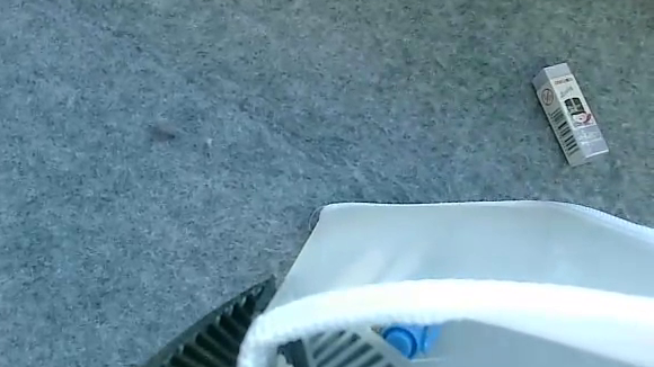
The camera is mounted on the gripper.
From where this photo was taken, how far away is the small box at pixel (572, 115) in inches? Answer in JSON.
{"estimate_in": 11.3}

